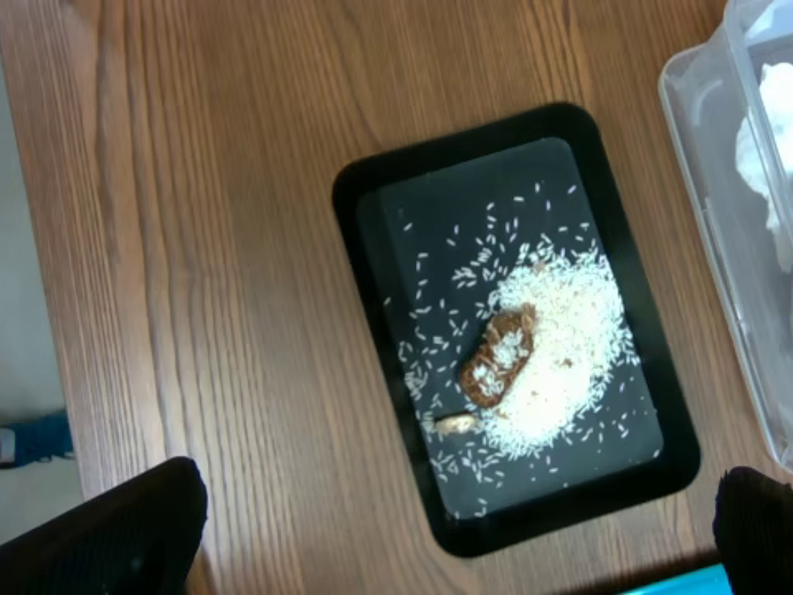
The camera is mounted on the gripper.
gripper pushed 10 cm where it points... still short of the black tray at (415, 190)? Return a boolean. True
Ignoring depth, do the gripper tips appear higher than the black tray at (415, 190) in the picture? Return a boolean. False.
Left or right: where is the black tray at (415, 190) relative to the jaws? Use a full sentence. Relative to the end effector, the black tray at (415, 190) falls on the left.
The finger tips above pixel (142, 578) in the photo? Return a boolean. True.
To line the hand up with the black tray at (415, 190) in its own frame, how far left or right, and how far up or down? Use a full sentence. The sideways and vertical offset from the gripper's axis to the black tray at (415, 190) is 3.5 cm to the left and 3.0 cm down.
